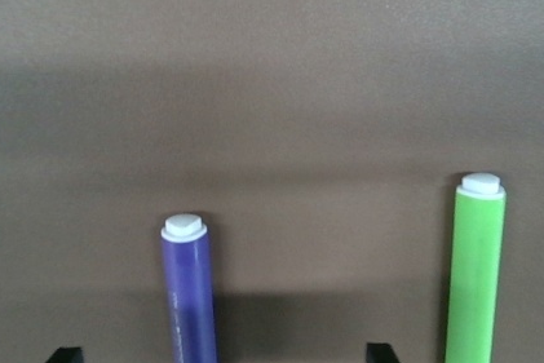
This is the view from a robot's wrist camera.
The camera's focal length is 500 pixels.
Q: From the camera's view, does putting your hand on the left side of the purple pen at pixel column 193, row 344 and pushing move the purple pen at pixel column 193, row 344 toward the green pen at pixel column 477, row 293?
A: Yes.
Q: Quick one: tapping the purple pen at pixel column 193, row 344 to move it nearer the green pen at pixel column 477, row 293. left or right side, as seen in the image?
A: Left.
